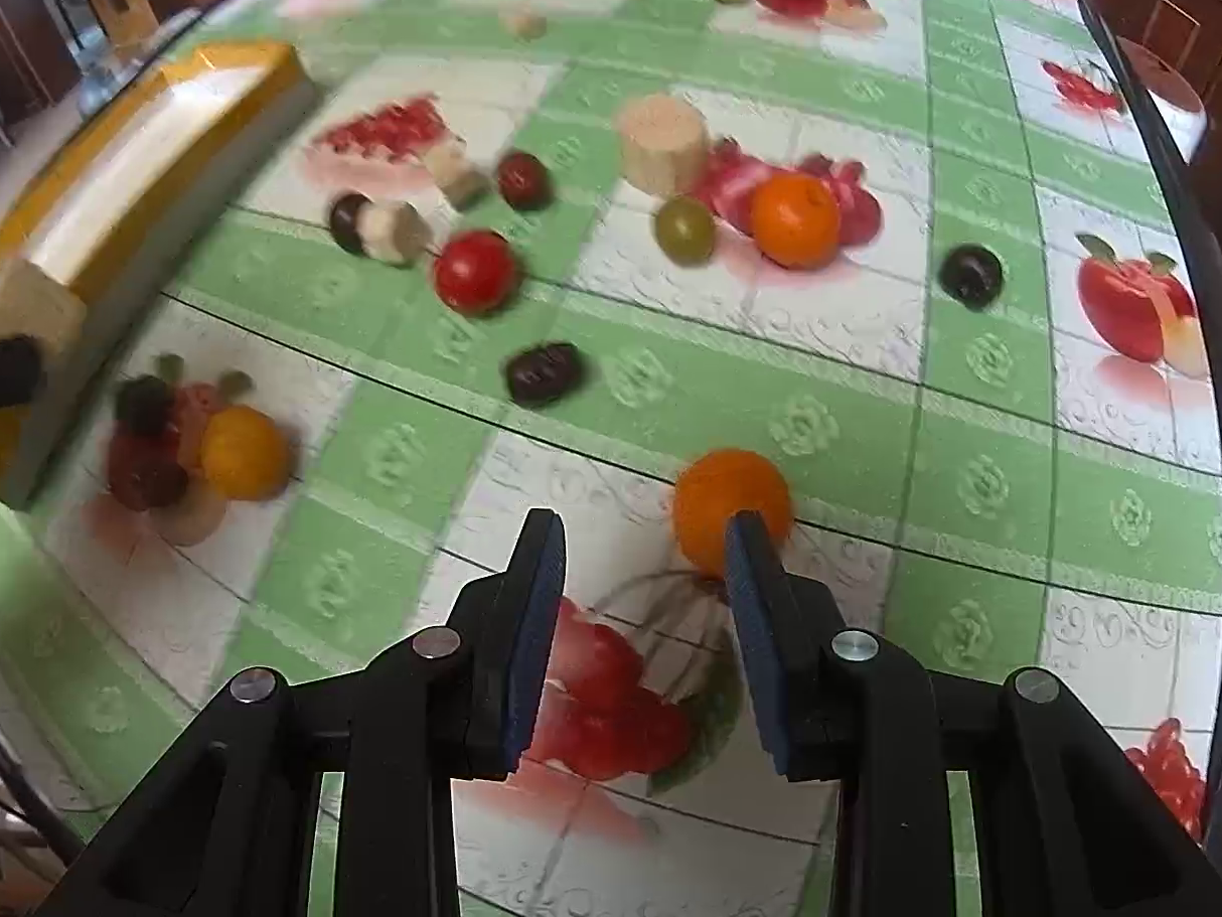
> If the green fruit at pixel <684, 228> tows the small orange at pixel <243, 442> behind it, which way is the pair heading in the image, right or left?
Right.
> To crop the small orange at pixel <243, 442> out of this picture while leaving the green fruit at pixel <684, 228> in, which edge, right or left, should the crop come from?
Left.
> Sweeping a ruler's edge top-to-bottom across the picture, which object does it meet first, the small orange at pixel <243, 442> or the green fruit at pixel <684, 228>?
The green fruit.
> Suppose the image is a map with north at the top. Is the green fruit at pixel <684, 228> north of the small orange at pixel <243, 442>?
Yes.
